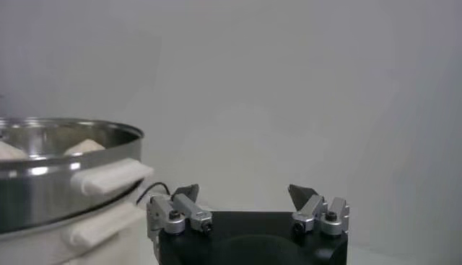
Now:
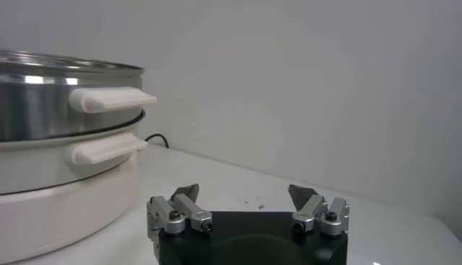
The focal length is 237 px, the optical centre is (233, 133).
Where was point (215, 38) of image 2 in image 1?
[213, 91]
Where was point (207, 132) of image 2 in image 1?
[207, 180]
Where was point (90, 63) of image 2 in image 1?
[92, 124]
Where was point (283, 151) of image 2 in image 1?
[282, 200]
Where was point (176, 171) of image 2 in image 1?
hidden
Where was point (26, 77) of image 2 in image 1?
[31, 169]
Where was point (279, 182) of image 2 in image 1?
hidden
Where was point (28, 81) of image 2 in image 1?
[33, 173]
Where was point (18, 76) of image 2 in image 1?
[24, 170]
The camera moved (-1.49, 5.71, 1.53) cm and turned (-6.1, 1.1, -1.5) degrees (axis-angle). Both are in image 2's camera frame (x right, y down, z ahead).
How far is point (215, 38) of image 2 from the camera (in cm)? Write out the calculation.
In image 1: (213, 91)
Lens distortion: small
Corrected for the turn = (213, 91) rotated by (6.1, -1.1, 1.5) degrees = (209, 64)
Parallax in y = 64 - 38 = 26 px
Pixels from centre = 64 - 133 = -69 px
Depth = (focal length * move down - pixels from centre * move ahead) / parallax = (237 * 5.71 - (-69) * 1.53) / 26 = (1353.27 - (-105.57)) / 26 = 1458.84 / 26 = 56.1 cm
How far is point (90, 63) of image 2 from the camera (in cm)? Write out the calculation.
In image 1: (92, 124)
Lens distortion: small
Corrected for the turn = (92, 124) rotated by (6.1, -1.1, 1.5) degrees = (85, 94)
Parallax in y = 94 - 63 = 31 px
Pixels from centre = 94 - 133 = -39 px
Depth = (focal length * move down - pixels from centre * move ahead) / parallax = (237 * 5.71 - (-39) * 1.53) / 31 = (1353.27 - (-59.67)) / 31 = 1412.94 / 31 = 45.6 cm
